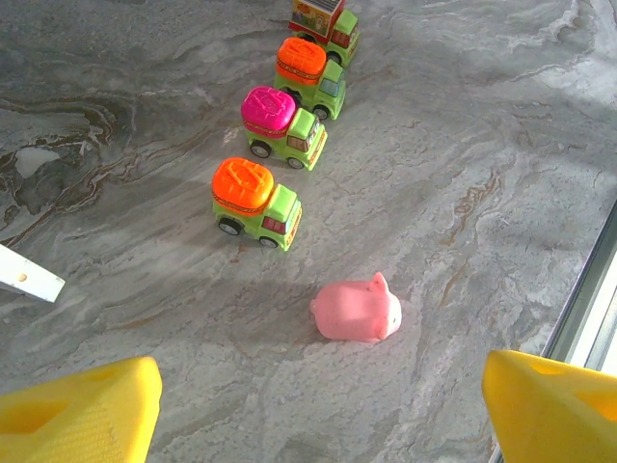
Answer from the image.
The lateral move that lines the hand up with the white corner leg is 12.1 cm to the left.
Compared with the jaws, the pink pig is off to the right.
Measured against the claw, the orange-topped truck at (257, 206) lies left.
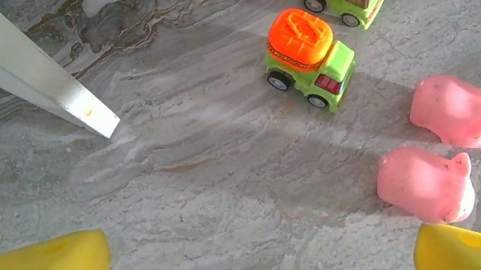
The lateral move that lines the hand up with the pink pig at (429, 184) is 7.6 cm to the right.
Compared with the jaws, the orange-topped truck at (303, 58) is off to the right.
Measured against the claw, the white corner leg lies left.
